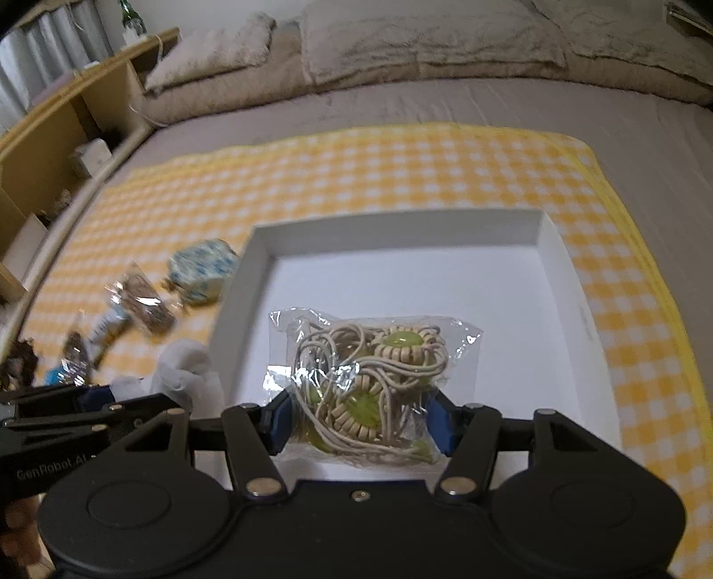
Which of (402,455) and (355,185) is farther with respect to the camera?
(355,185)

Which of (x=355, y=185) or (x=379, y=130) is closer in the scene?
(x=355, y=185)

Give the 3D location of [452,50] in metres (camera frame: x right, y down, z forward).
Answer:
(0.225, -0.660, 0.633)

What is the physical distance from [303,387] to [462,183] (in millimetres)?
385

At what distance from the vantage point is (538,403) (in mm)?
244

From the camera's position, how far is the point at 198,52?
643 millimetres

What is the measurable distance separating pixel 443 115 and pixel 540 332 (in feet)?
1.559

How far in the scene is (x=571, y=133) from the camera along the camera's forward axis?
18.63 inches

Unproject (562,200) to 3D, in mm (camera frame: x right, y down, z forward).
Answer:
(270, -149, 379)

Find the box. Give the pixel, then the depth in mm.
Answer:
[401, 231], 346 mm

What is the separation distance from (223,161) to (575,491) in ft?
2.260

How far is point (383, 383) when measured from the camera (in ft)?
0.424

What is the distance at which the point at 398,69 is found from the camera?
67.5 centimetres

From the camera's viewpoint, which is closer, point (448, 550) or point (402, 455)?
point (448, 550)

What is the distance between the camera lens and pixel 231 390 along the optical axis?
28.7 cm

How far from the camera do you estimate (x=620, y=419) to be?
0.215 metres

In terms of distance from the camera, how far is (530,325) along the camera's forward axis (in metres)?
0.285

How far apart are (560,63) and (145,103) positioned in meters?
1.219

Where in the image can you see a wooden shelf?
(53,147)
